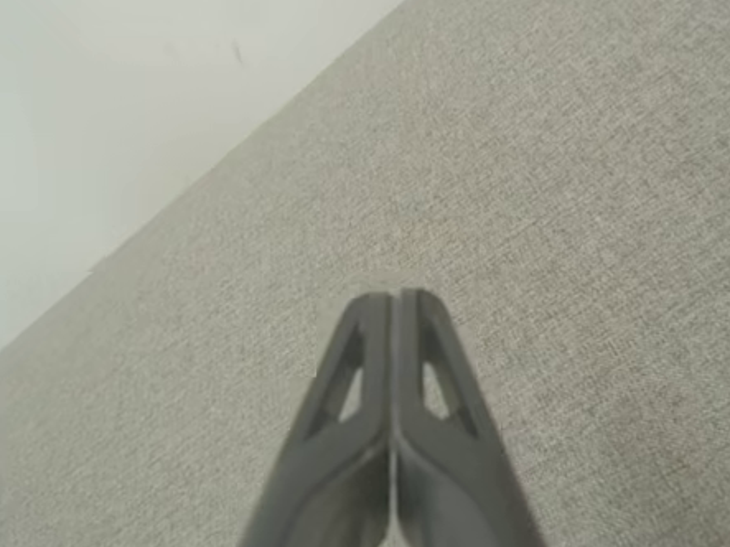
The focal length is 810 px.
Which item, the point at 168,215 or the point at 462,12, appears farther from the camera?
the point at 168,215

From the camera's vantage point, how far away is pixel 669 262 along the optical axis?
19.5cm

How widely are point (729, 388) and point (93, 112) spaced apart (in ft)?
1.864

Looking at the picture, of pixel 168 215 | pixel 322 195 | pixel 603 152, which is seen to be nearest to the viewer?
pixel 603 152

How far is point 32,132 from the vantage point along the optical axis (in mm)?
645

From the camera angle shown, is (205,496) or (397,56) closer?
(205,496)

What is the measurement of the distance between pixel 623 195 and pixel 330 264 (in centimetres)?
11.5

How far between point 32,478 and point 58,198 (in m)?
0.367

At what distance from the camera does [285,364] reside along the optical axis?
0.907ft

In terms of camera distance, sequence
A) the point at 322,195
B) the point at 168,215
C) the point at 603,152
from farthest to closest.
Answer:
1. the point at 168,215
2. the point at 322,195
3. the point at 603,152

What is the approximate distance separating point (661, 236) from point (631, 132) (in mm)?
43

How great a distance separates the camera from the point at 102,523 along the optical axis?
0.973ft

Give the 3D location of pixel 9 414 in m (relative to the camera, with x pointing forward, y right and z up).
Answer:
(0.428, -0.182, -0.072)

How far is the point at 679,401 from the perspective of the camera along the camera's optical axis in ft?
0.569

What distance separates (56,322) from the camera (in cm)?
47.9

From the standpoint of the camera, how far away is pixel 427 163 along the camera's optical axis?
0.962 feet

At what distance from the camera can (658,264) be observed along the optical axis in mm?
197

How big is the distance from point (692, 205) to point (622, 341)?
41mm

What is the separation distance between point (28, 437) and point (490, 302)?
25.7 centimetres

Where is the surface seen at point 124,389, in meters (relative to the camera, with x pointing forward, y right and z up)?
(0.348, -0.100, -0.049)

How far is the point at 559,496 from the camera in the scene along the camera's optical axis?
0.593 ft

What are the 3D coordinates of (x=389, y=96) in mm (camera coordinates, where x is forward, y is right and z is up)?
(357, 11, 78)
